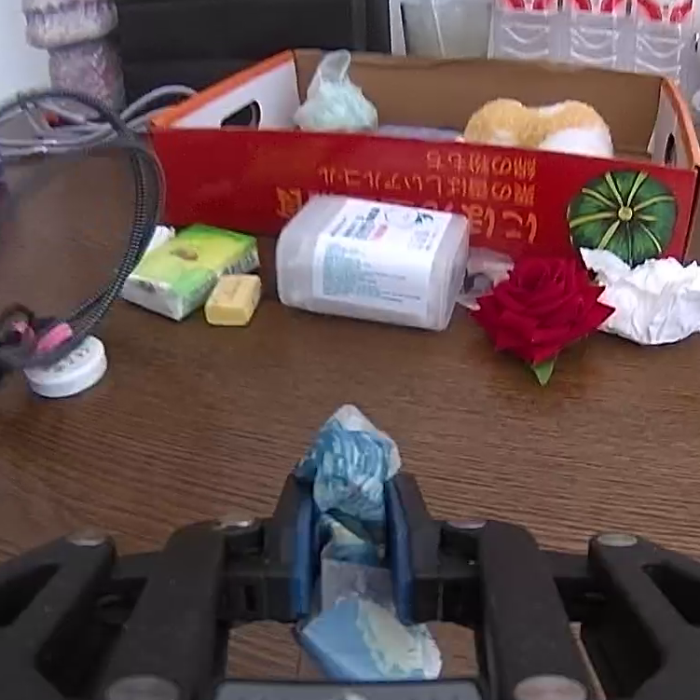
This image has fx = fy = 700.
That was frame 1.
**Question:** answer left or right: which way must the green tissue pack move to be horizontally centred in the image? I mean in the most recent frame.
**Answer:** Right.

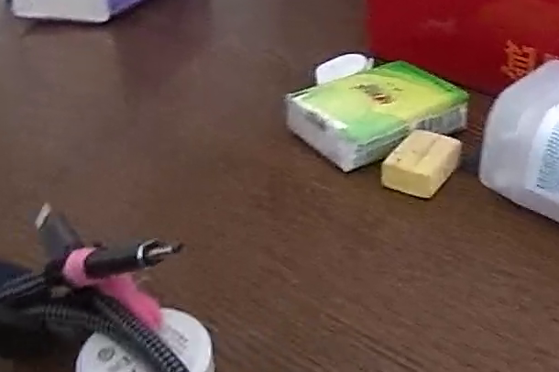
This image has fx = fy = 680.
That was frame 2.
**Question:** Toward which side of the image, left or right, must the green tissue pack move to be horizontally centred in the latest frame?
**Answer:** Left.

